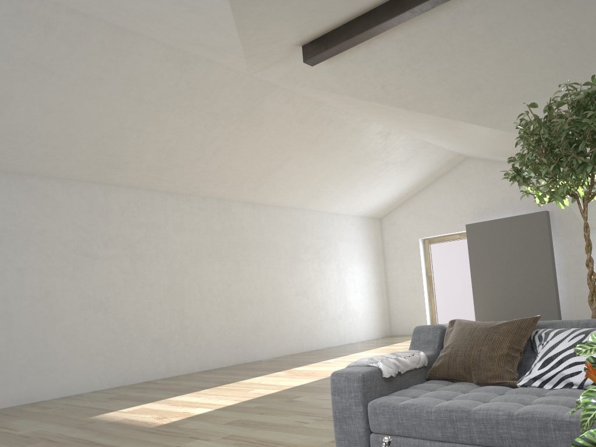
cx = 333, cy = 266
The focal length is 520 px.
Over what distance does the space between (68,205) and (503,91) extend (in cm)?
556

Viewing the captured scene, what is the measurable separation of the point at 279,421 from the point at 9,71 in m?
4.20

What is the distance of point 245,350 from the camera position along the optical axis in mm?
8700

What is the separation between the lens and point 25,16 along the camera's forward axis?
453 cm

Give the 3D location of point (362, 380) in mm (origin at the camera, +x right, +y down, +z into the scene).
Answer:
(134, 535, 2424)

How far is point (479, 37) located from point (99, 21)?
366 centimetres

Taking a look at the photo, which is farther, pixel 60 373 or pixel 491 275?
pixel 491 275

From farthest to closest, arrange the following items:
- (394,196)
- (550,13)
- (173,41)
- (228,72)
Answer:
(394,196), (228,72), (173,41), (550,13)

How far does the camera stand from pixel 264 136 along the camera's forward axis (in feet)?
24.6

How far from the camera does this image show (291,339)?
9.57m

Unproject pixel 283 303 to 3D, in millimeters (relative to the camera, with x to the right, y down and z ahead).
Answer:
(-931, 684, 9500)

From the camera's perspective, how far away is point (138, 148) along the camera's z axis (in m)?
6.70

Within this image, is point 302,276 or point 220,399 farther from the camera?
point 302,276

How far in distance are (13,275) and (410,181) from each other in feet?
24.4

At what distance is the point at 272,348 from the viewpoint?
9174mm

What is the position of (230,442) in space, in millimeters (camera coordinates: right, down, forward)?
(-695, 1185, 3485)

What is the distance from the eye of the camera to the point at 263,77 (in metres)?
6.22

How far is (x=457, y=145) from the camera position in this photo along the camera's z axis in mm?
9181

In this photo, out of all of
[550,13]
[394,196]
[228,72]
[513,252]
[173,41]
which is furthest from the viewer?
[394,196]

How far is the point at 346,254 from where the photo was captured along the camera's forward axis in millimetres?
11103

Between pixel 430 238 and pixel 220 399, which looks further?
pixel 430 238

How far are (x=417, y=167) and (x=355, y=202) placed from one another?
145 centimetres

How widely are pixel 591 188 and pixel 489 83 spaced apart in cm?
328
